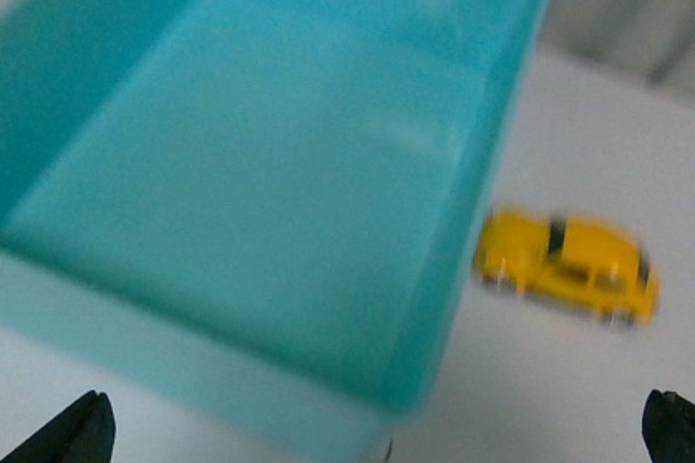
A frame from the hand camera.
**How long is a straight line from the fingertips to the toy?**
28.4 centimetres

